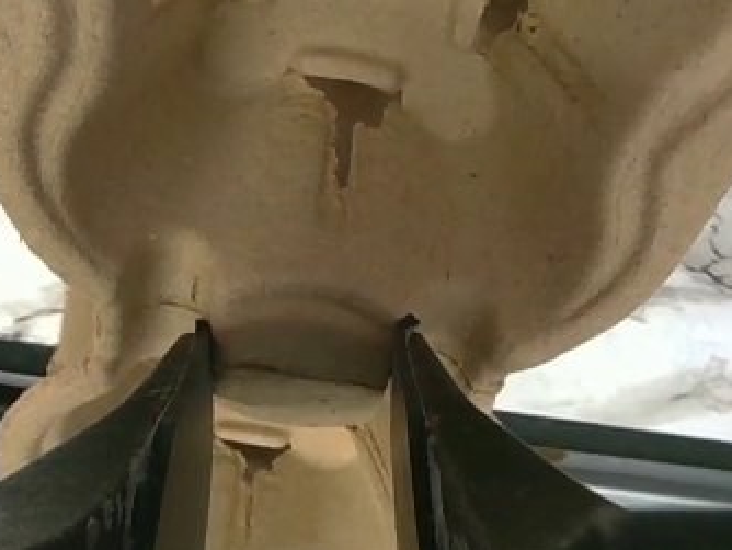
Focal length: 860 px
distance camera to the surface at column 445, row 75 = 0.154 meters
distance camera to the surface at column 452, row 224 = 0.152 meters
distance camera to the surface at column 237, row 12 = 0.146 meters
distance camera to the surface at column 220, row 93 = 0.148 meters
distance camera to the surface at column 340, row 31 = 0.150 meters
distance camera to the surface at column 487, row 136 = 0.154 meters
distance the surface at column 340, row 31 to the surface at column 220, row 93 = 0.024 meters
